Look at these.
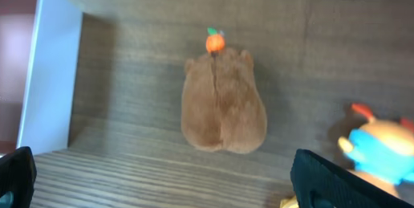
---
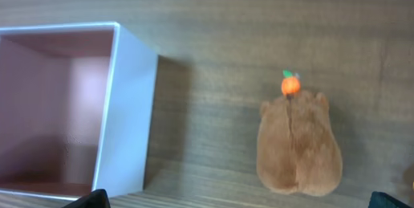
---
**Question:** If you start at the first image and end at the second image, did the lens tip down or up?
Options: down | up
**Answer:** up

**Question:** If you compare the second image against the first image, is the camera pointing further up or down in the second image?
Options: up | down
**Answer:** up

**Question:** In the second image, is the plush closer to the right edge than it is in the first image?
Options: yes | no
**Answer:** yes

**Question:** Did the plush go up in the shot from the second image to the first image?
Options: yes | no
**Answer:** yes

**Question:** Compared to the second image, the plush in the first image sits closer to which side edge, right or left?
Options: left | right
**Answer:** left

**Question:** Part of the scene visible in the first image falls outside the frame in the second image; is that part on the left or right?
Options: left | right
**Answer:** right

